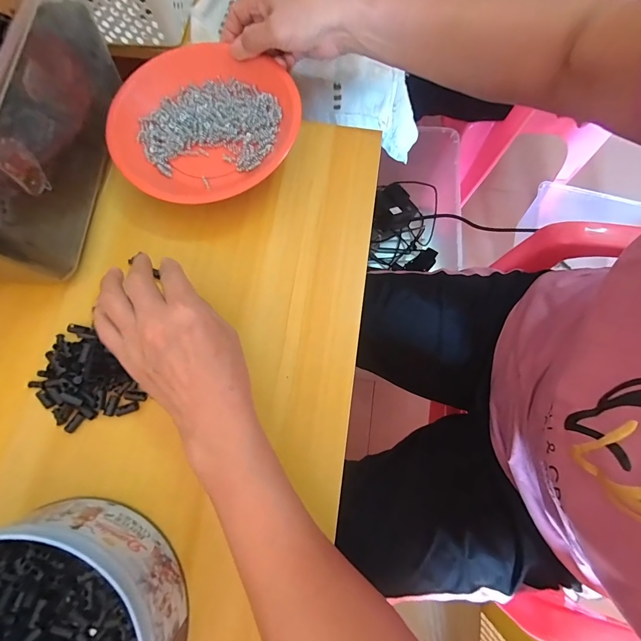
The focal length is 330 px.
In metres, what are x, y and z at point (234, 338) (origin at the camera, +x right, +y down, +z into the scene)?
(-0.067, 0.014, 0.259)

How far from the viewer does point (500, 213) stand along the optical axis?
1.00 m

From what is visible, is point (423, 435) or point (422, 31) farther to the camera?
point (423, 435)

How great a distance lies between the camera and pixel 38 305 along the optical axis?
33.3 centimetres

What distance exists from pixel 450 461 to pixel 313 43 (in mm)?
514

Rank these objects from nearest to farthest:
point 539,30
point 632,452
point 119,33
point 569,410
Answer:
point 632,452
point 569,410
point 539,30
point 119,33

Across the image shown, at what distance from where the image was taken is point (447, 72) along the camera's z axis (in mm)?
344

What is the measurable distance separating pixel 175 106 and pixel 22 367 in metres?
0.31

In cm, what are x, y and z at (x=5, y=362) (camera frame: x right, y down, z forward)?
(-29.9, 4.0, 31.7)

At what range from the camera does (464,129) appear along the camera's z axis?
68.5 centimetres

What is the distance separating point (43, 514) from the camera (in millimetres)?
253

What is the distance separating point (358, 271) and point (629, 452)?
0.797 feet

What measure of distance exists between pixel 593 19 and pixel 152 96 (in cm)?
41.5

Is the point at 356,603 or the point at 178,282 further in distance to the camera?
the point at 178,282

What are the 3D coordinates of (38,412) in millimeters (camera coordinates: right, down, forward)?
(-255, 83, 303)

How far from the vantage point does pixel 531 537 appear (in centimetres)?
34.3

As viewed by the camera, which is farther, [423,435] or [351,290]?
[423,435]

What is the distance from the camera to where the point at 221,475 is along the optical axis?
212 mm

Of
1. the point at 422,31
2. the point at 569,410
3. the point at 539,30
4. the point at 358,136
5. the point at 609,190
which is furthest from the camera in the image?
the point at 609,190

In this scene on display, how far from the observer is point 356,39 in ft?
1.10

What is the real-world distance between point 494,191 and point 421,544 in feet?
3.09

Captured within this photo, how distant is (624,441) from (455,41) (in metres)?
0.36

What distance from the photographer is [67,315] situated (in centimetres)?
33.0
